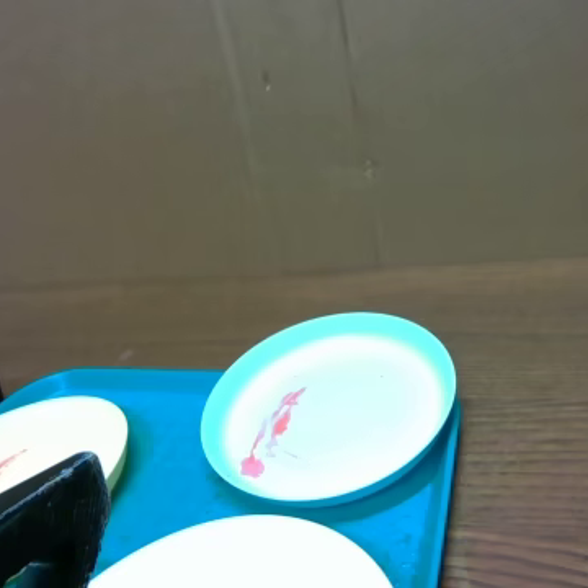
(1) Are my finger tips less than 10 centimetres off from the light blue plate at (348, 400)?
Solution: No.
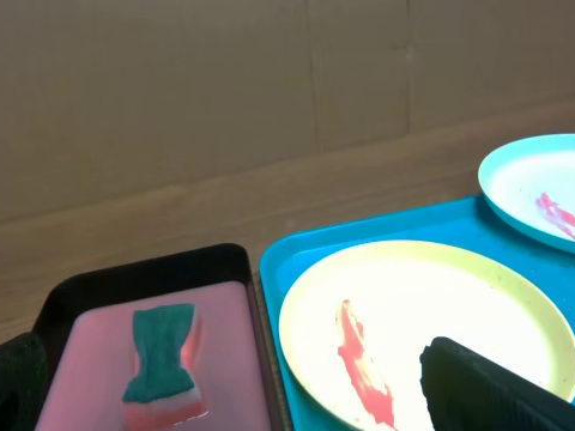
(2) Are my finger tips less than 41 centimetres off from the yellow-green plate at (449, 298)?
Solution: Yes.
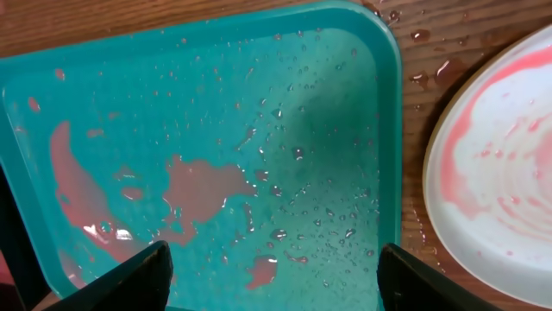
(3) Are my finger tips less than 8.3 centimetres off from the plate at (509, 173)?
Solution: No.
